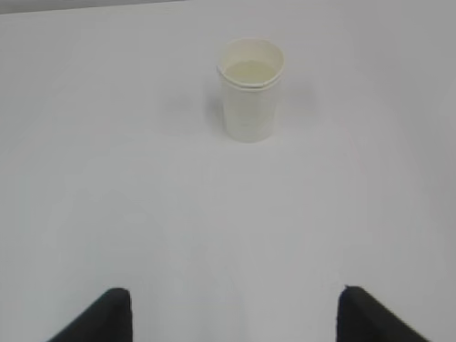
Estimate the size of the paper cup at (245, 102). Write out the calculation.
Real span ≈ 10.4 cm
Opposite edges: (240, 140), (254, 38)
Span in the image = √((254 - 240)² + (140 - 38)²) = 103 px
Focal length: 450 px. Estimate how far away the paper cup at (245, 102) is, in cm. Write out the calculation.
Depth = focal length × real span / span in the image = 450 × 10.4 / 103 = 45.4 cm
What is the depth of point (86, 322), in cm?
10.0
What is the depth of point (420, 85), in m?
0.545
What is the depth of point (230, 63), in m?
0.463
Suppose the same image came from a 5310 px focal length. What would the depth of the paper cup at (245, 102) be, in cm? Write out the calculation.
Depth = focal length × real span / span in the image = 5310 × 10.4 / 103 = 536.2 cm
